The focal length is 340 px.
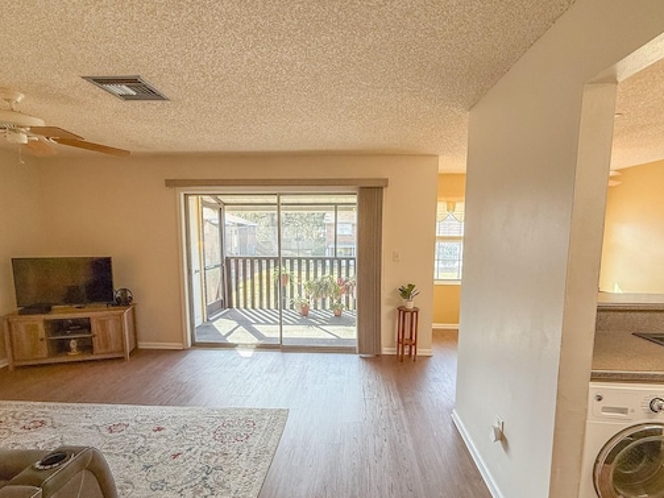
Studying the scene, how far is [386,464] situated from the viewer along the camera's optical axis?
209 centimetres

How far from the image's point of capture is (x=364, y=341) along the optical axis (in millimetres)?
4123

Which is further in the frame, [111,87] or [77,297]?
[77,297]

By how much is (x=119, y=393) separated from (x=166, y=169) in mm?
2599

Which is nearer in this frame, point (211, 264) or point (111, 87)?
point (111, 87)

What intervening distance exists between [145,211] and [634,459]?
16.0 feet

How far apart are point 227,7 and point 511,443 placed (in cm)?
240

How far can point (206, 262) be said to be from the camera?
5.03 m

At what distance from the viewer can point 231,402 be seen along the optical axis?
291cm

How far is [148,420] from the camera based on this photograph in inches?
102

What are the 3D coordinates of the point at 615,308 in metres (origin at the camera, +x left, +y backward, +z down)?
(-1.76, -2.03, 0.38)

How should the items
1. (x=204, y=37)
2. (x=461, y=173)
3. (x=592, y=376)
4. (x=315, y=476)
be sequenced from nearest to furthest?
(x=592, y=376) → (x=204, y=37) → (x=315, y=476) → (x=461, y=173)

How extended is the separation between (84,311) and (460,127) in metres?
4.35

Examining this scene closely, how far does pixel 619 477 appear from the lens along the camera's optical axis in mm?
1410

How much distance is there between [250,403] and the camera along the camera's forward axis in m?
2.89

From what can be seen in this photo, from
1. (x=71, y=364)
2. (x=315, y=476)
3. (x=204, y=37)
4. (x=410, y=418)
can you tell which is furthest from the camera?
(x=71, y=364)

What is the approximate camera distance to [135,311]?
4349 mm

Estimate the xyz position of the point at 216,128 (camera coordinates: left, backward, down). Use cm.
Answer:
(100, -309, -103)

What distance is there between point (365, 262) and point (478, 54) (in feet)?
8.55

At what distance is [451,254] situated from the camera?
210 inches

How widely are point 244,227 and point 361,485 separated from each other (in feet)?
12.4

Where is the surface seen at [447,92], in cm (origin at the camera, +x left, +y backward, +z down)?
(-75, -227, -100)

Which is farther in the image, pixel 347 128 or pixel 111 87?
pixel 347 128
